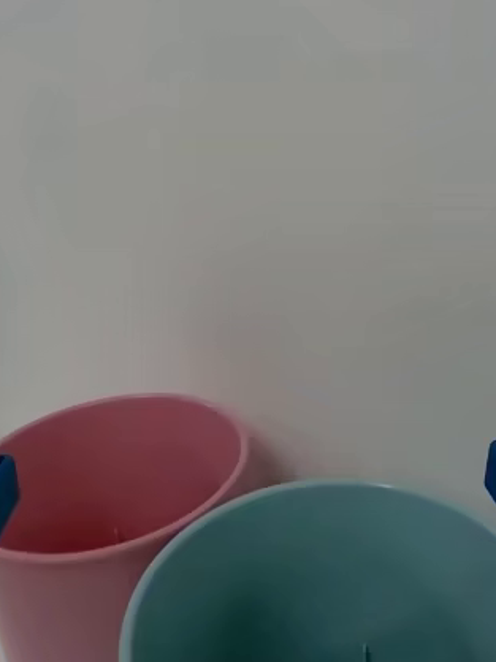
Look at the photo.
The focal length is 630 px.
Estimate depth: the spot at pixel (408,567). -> Somewhere near 30.7 centimetres.
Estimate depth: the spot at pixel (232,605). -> Somewhere near 30.6 centimetres.
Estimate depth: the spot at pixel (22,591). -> Somewhere near 31.7 centimetres.
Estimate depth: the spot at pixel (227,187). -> Somewhere near 36.3 centimetres.
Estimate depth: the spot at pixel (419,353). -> Somewhere near 30.4 centimetres.
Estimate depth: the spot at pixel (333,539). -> Somewhere near 32.1 centimetres.
